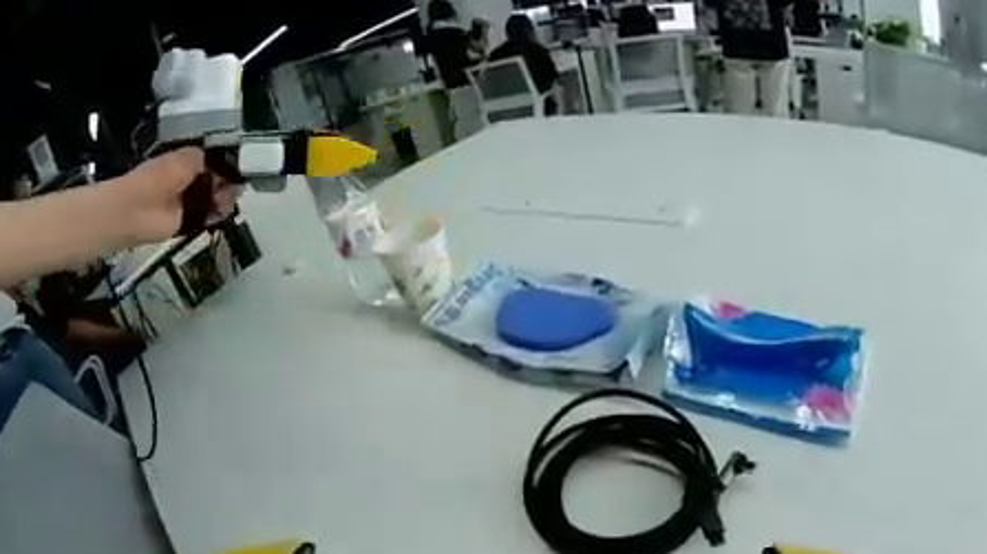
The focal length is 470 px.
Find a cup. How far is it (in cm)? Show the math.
Pixel: (414, 252)
Edges: (393, 282), (447, 248)
Size in the image = √((447 - 393)² + (282 - 248)²) = 64 px
Actual size ≈ 6.0 cm
Distance from the camera = focal length · actual size / size in the image = 470 · 6.0 / 64 = 44.1 cm
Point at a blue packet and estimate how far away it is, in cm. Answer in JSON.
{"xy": [778, 374], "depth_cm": 27.5}
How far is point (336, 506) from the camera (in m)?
0.288
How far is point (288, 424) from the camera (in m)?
0.370
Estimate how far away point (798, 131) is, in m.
0.724
